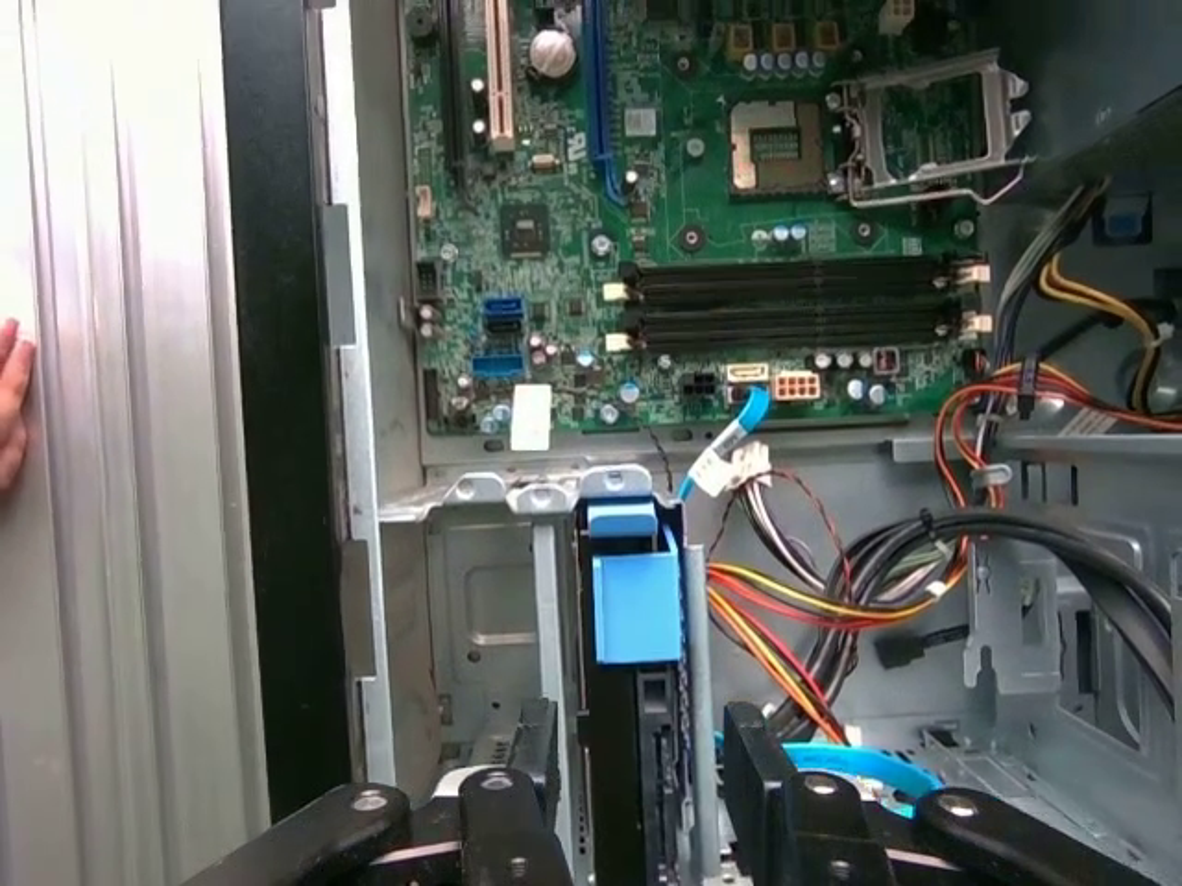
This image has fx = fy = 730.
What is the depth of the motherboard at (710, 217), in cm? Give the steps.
Actual size ≈ 24.1 cm
Edge pixels: (414, 217), (976, 217)
Size in pixels = 976 − 414 = 562 px
Distance from the camera = focal length × actual size / size in pixels = 730 × 24.1 / 562 = 31.3 cm
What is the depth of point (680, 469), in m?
0.326
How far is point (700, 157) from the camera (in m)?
0.313
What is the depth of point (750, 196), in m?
0.312
